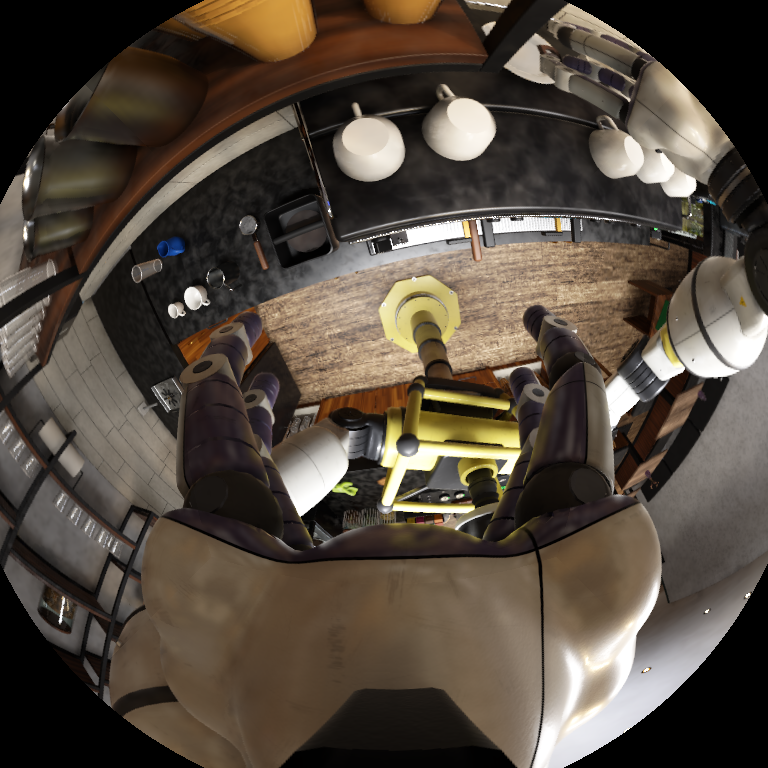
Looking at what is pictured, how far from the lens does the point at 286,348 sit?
1.96 m

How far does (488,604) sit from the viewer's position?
0.082 ft

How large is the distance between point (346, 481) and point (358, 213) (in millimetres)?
1455

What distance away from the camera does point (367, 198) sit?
0.28 metres

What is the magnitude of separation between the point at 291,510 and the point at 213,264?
98.4 centimetres

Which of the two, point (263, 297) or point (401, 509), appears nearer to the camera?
point (401, 509)

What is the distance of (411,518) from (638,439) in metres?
4.01

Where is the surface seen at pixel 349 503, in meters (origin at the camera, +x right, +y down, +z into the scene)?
(-0.241, 0.835, 1.640)

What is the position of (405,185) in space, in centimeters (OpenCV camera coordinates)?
(2.8, -26.0, 26.3)

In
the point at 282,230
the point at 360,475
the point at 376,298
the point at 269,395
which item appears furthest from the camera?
the point at 376,298

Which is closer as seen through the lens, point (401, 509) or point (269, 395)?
point (269, 395)

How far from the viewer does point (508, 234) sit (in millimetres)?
669

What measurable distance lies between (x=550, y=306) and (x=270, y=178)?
2.03 m

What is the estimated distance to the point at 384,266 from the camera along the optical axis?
1592 millimetres

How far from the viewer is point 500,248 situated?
147.0 centimetres

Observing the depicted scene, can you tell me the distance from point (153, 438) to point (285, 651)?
6.097ft

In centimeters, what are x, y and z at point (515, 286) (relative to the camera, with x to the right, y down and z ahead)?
(97.1, -72.0, 162.1)

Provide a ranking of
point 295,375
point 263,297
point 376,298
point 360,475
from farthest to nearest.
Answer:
point 295,375
point 376,298
point 360,475
point 263,297

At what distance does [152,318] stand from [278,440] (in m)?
1.15

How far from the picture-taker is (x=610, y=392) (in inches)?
17.62

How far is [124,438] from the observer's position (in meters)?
0.91

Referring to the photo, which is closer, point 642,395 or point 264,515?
point 264,515

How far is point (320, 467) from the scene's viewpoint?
0.51 m
